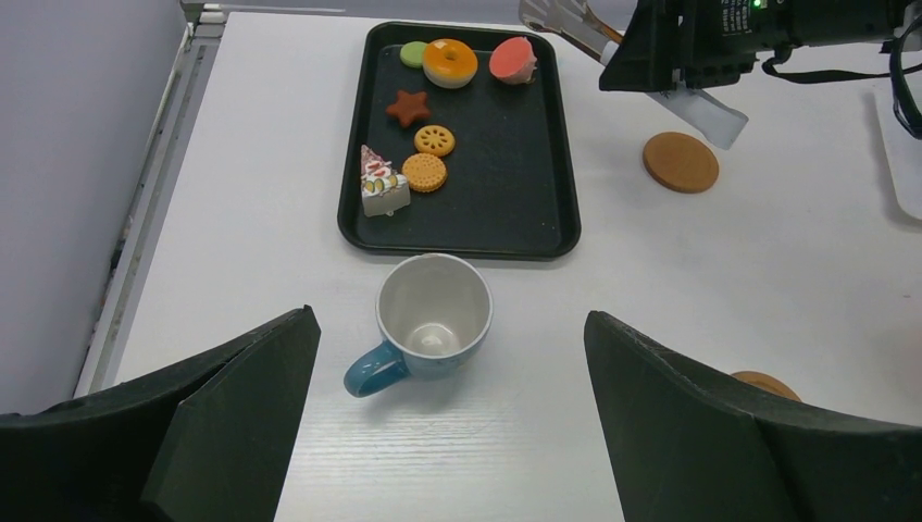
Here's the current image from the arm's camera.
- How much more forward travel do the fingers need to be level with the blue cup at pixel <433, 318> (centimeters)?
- Approximately 14.3cm.
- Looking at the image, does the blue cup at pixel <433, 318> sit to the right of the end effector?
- Nope.
